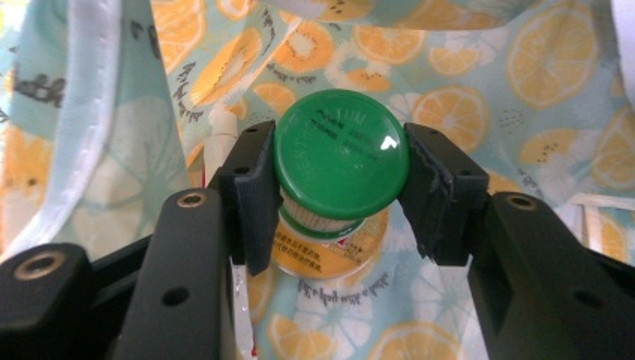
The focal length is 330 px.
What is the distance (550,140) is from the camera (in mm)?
187

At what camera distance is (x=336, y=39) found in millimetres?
234

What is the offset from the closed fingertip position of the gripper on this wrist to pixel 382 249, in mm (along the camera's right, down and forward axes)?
(31, 43, 73)

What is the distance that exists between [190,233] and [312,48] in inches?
7.86

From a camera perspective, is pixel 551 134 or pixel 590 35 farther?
pixel 551 134

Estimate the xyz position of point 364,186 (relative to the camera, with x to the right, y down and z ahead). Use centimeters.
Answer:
(1.2, 0.2, 8.3)

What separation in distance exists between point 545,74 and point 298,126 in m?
0.168

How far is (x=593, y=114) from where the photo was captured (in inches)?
6.91

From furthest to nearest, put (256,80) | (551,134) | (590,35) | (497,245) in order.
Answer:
(256,80), (551,134), (590,35), (497,245)

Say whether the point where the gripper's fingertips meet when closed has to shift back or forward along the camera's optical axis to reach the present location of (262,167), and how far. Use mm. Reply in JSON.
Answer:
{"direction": "back", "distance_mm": 29}

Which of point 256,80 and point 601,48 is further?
point 256,80

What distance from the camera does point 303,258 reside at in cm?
15.4

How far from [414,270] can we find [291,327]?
0.072 metres

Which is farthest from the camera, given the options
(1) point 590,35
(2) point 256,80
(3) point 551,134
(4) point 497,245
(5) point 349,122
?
(2) point 256,80

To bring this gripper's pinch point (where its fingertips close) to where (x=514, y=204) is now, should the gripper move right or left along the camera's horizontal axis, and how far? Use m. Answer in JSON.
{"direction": "right", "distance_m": 0.039}

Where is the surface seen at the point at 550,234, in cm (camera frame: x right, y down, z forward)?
(4.5, 1.1, 6.3)

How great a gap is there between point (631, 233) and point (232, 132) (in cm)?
24.4

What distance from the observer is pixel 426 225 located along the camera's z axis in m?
0.083

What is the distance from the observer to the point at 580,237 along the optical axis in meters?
0.190

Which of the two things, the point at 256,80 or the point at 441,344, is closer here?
the point at 441,344

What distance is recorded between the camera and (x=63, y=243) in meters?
0.060

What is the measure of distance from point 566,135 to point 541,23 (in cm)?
6.4

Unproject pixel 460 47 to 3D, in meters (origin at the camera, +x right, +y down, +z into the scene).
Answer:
(0.095, -0.088, 0.214)

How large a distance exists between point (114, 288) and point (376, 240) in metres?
0.120

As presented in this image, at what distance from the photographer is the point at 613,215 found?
0.632 ft

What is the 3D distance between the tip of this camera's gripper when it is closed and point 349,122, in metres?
0.024

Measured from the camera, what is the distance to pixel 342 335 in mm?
164
